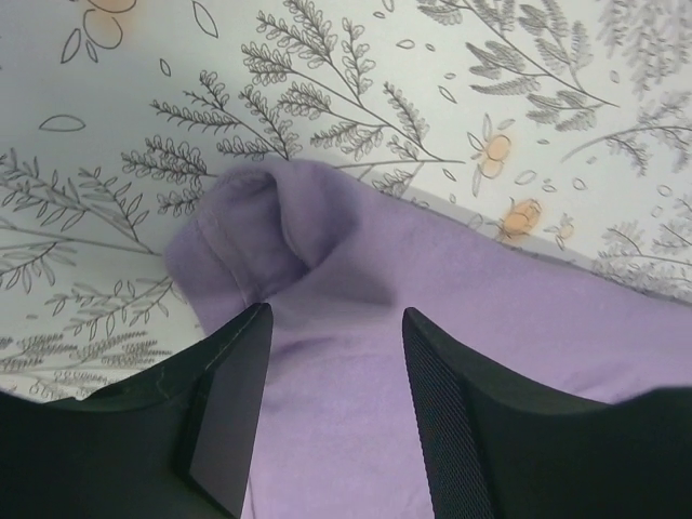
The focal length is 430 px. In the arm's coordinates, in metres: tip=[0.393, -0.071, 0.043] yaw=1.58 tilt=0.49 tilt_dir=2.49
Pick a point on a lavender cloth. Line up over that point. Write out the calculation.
Lavender cloth: at (294, 237)
Spot straight below the gripper: (320, 290)
Offset right in the picture ≈ -0.009 m
Offset up in the picture ≈ 0.023 m
Picture right, in the arm's axes = (cos(yaw), sin(yaw)) = (cos(1.58), sin(1.58)) = (-0.009, 1.000)
Picture up, in the arm's axes = (-sin(yaw), cos(yaw)) = (-1.000, -0.009)
Move = offset right × picture right + offset up × picture up = -0.009 × (-0.009, 1.000) + 0.023 × (-1.000, -0.009) = (-0.023, -0.009) m
New position = tip + move = (0.393, -0.071) + (-0.023, -0.009) = (0.370, -0.080) m
Distance to move = √((-0.023)² + (-0.009)²) = 0.025 m
Already lined up (within 0.02 m)? 0.025 ≥ 0.02, so no
